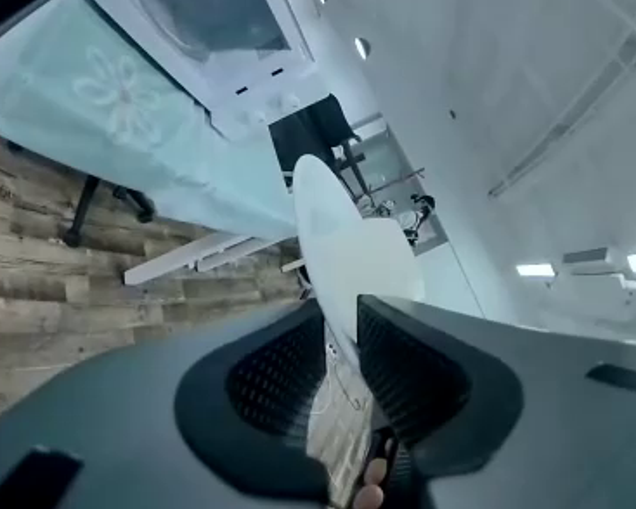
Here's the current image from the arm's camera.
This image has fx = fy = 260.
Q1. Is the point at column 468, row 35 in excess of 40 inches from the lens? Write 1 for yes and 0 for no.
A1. 1

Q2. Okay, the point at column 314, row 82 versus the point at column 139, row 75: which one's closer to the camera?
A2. The point at column 139, row 75.

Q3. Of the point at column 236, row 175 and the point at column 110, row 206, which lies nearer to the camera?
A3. The point at column 236, row 175.

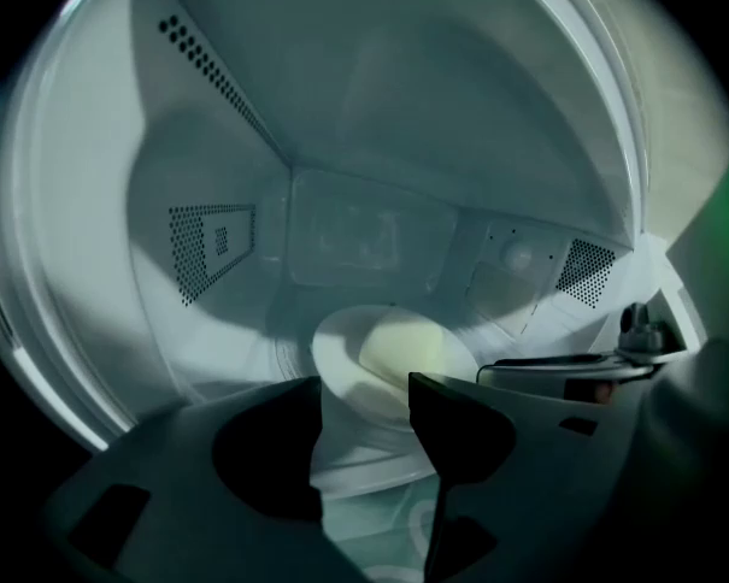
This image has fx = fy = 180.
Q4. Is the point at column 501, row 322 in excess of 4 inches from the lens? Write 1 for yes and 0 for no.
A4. 1

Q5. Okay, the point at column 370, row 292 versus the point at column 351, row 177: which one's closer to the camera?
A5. The point at column 351, row 177.

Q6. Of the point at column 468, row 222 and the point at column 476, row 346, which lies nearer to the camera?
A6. The point at column 476, row 346.

